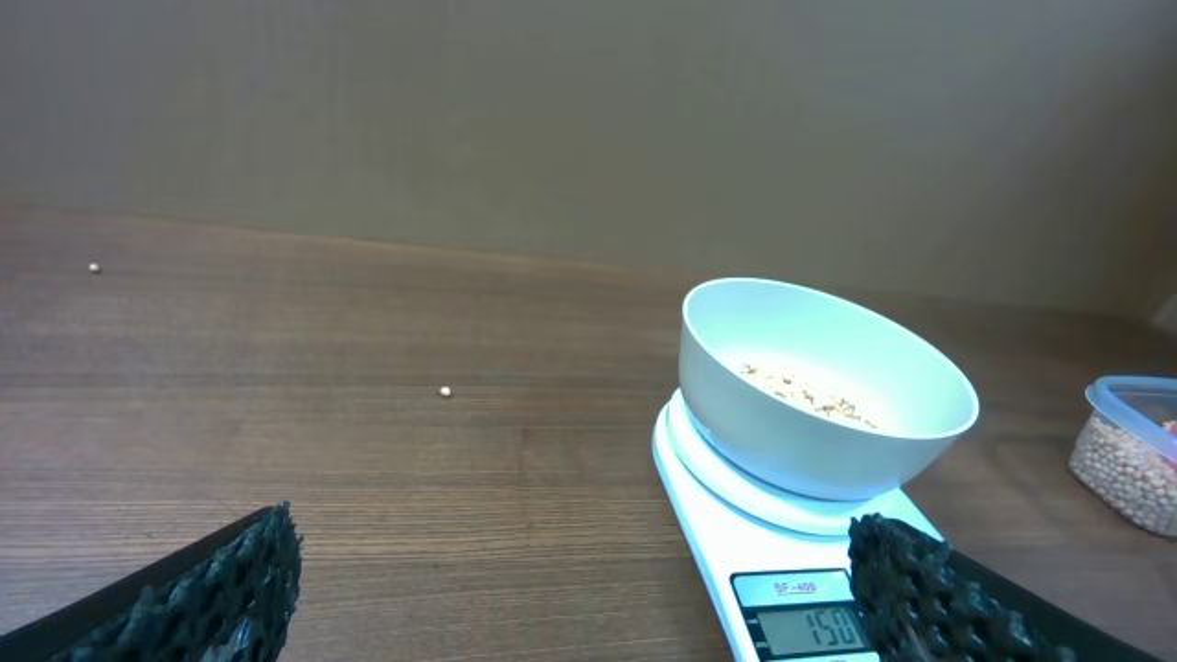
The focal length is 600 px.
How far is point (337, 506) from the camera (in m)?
0.30
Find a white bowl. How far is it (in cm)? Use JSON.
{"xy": [762, 322], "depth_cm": 41.8}
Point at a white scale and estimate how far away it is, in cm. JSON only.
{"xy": [765, 534], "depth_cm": 31.3}
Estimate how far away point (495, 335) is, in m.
0.48
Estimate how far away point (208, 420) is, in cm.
33.7
